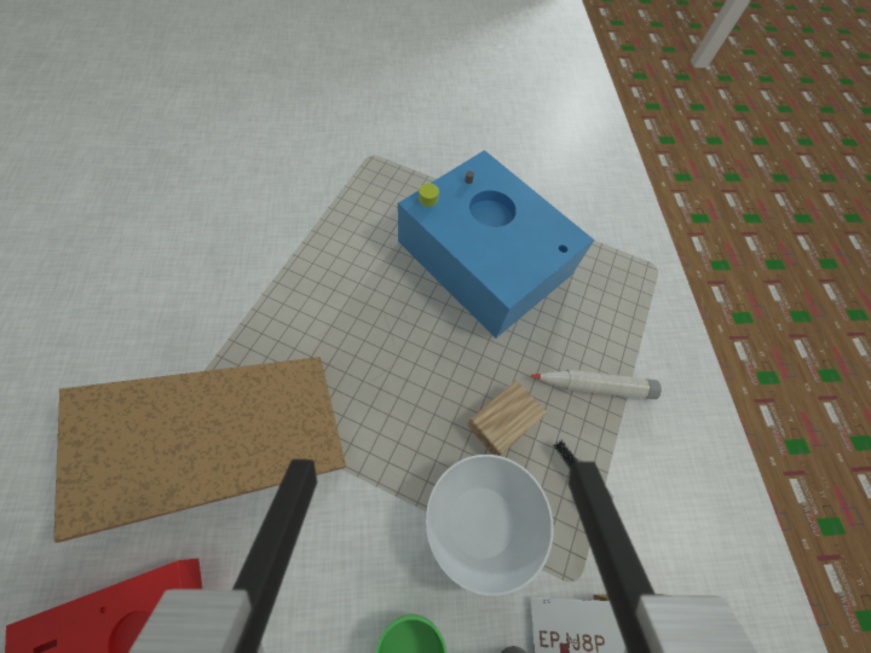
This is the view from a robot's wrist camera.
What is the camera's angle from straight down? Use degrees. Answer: 27
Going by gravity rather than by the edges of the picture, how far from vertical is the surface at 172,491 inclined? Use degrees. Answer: 70
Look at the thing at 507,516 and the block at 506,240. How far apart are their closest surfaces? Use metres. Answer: 0.122
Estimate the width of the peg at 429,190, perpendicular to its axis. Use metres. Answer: 0.019
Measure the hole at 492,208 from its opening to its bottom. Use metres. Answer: 0.014
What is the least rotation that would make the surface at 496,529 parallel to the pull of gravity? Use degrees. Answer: 90
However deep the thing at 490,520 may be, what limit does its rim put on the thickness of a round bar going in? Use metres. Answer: 0.092
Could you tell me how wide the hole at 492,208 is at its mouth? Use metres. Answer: 0.047
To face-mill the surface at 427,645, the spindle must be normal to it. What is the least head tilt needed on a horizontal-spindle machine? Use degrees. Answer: 90
